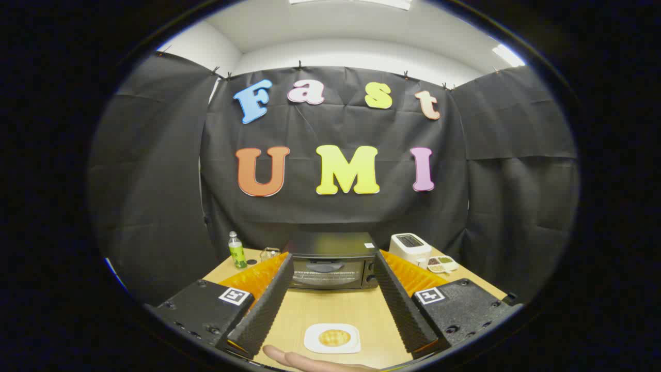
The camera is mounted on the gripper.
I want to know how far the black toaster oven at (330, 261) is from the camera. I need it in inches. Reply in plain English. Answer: 18.4 in.
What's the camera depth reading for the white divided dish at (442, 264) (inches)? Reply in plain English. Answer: Around 22.9 in.
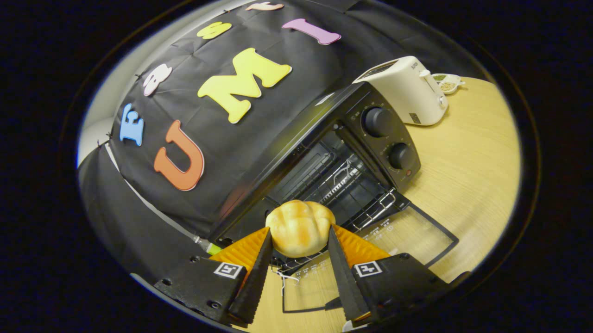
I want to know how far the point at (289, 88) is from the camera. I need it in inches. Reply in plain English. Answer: 18.7 in.
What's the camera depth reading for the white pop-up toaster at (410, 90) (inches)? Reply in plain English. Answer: Around 6.7 in.
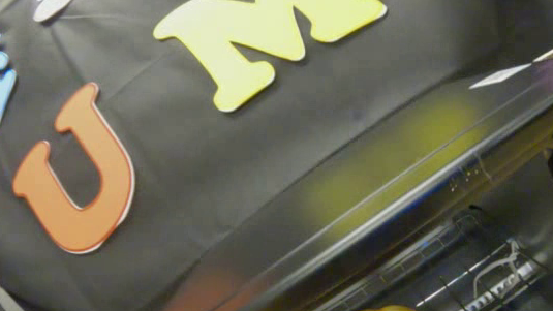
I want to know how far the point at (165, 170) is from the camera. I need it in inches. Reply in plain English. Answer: 21.5 in.
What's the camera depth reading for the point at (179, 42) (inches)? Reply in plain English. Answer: Around 23.6 in.
